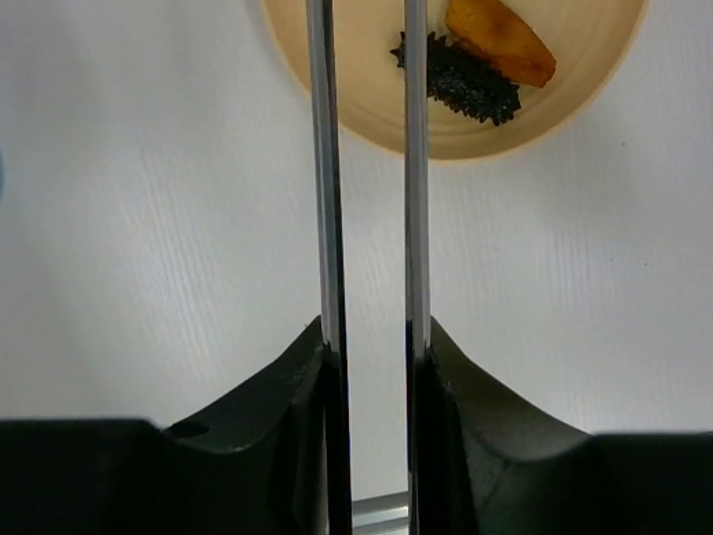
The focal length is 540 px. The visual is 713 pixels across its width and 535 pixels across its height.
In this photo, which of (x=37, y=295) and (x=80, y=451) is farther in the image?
(x=37, y=295)

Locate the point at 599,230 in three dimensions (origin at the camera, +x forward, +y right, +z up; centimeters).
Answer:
(32.7, 15.0, 2.3)

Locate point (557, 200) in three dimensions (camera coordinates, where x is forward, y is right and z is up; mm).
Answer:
(321, 122, 40)

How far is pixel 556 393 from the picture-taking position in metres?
0.365

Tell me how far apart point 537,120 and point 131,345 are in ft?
0.932

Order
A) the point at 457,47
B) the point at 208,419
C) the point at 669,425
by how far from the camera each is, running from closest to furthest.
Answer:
the point at 208,419, the point at 457,47, the point at 669,425

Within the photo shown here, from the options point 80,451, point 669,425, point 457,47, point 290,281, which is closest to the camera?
point 80,451

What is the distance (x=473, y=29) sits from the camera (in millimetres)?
271

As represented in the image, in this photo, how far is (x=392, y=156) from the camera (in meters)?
0.310

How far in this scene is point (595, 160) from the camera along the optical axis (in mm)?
313

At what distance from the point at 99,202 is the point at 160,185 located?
38 mm

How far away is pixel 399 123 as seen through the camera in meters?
0.299

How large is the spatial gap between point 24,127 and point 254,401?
0.971 ft

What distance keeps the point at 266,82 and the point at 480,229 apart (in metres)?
0.151

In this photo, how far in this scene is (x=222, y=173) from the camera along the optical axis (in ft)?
1.034

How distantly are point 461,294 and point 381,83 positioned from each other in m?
0.137

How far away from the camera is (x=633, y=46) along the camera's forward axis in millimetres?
291

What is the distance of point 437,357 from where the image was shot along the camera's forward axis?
0.109 metres

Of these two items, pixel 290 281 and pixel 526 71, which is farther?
pixel 290 281

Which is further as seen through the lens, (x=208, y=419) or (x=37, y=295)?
(x=37, y=295)

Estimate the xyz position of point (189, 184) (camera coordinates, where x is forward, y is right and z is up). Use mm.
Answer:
(317, -98, 49)

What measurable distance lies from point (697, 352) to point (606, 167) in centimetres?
14.9

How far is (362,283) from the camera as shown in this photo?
0.338 metres
